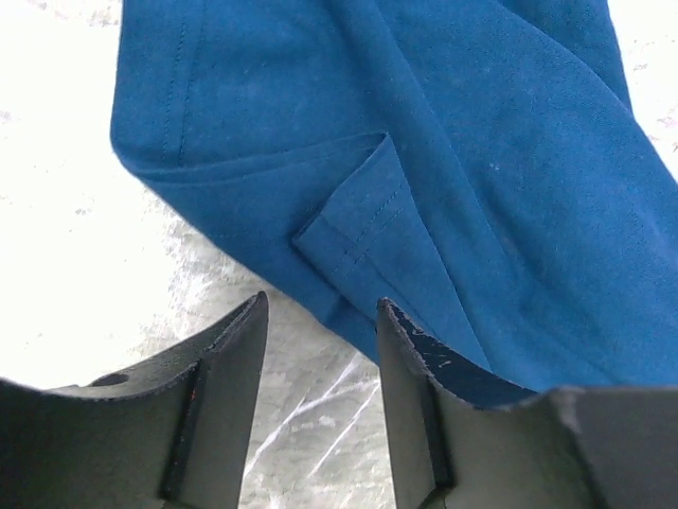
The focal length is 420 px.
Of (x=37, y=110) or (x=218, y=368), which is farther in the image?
(x=37, y=110)

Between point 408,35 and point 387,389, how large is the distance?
5.39 inches

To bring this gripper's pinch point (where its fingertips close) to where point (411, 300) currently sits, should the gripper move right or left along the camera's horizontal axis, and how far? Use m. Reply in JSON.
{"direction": "right", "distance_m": 0.038}

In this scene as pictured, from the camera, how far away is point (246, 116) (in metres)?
0.160

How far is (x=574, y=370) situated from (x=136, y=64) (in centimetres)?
22.7

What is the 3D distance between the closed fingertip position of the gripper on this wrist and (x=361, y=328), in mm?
42

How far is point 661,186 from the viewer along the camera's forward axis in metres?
0.189

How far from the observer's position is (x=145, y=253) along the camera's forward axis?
0.534ft

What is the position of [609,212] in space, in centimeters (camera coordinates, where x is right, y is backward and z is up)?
(11.6, -17.5, 1.9)

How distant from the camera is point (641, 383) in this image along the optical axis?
0.613 ft

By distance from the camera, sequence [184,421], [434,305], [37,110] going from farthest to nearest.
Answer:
[434,305]
[37,110]
[184,421]

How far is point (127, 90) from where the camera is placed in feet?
0.476

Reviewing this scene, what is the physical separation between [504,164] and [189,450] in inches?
6.37

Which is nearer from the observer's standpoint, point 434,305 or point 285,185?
point 285,185

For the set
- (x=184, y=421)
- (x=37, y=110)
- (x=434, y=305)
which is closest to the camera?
(x=184, y=421)

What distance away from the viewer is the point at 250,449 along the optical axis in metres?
0.192

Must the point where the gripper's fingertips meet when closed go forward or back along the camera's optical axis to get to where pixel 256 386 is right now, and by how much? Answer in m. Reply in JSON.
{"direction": "back", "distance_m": 0.018}

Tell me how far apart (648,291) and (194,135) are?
199 millimetres

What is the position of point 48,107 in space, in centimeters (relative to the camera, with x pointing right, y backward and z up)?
(-10.2, -14.4, 5.3)

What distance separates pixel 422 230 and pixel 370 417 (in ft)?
0.321

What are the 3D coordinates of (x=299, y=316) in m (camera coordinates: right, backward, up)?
(-0.017, -0.186, -0.027)

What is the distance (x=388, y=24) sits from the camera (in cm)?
16.5

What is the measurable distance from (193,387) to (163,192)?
0.322ft

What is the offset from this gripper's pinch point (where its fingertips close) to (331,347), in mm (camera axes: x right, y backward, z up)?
(3, -44, -24)

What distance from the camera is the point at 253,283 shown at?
0.177 m

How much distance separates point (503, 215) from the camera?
18.4 centimetres
